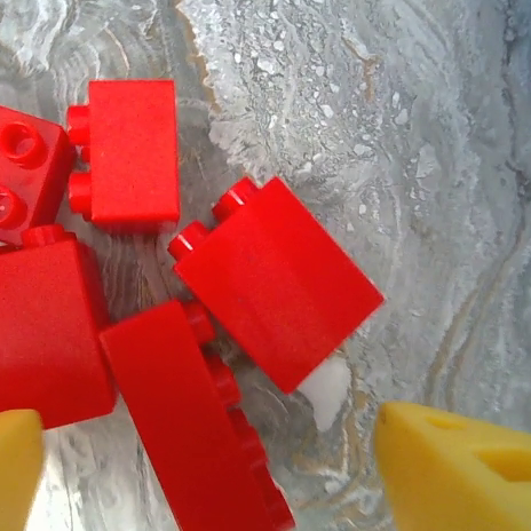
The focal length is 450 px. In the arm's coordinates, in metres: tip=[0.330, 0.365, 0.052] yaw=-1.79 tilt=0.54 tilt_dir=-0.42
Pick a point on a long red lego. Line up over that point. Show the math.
Long red lego: pixel (191, 417)
Where the gripper would land: (206, 422)
Offset right in the picture ≈ -0.003 m
Offset up in the picture ≈ 0.001 m
Picture right, in the arm's axes = (cos(yaw), sin(yaw)) = (cos(-1.79), sin(-1.79)) = (-0.217, -0.976)
Picture up, in the arm's axes = (-sin(yaw), cos(yaw)) = (0.976, -0.217)
Move = offset right * picture right + offset up * picture up = -0.003 * (-0.217, -0.976) + 0.001 * (0.976, -0.217) = (0.002, 0.003) m
New position = tip + move = (0.330, 0.365) + (0.002, 0.003) = (0.332, 0.368) m
Distance to move = sqrt(0.002^2 + 0.003^2) = 0.004 m
Lined up already (within 0.02 m)? 0.004 < 0.02, so yes
